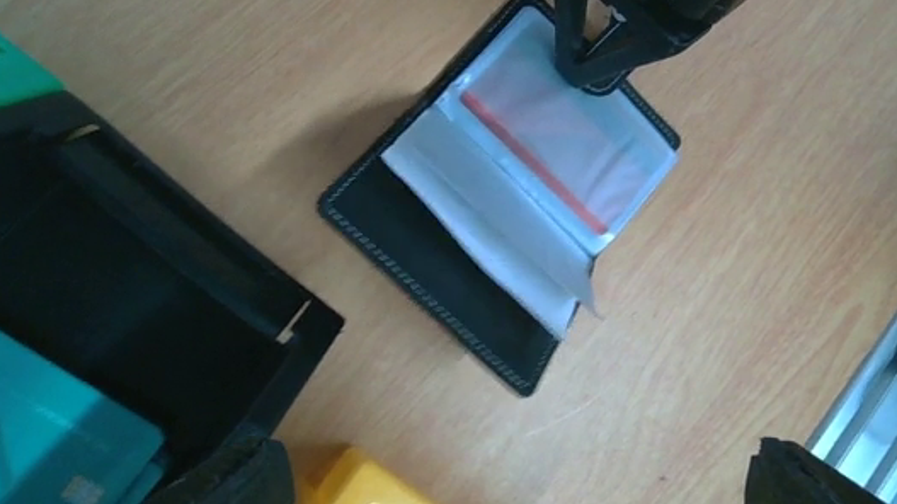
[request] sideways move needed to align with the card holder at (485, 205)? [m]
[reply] 0.015 m left.
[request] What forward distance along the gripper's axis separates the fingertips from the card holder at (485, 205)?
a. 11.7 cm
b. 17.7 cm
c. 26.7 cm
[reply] b.
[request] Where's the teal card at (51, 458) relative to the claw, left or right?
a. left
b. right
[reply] a.
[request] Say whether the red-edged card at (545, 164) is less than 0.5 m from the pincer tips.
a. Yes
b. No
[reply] a.
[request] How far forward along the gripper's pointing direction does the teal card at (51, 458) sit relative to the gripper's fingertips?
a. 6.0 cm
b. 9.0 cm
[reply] b.
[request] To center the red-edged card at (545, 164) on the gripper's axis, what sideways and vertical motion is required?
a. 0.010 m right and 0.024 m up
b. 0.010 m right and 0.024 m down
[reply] b.
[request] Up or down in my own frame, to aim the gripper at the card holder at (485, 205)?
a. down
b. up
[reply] a.
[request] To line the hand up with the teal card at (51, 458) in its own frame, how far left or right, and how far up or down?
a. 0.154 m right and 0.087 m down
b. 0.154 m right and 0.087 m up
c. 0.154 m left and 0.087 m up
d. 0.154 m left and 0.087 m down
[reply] d.
